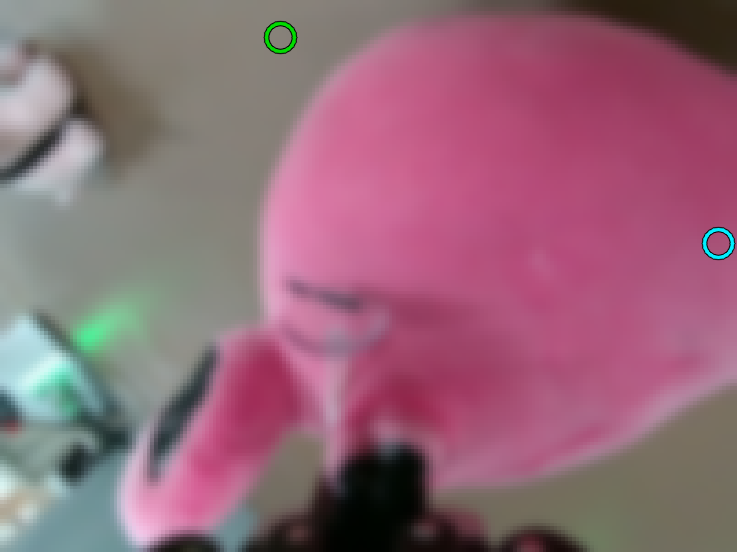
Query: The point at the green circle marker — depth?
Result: 33.8 cm
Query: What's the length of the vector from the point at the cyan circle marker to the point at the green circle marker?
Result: 26.7 cm
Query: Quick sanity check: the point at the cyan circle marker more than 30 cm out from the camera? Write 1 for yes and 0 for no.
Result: 0
